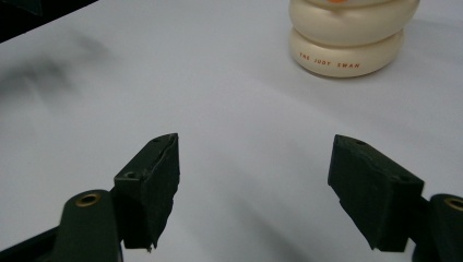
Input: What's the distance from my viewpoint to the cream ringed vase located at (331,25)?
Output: approx. 18.2 cm
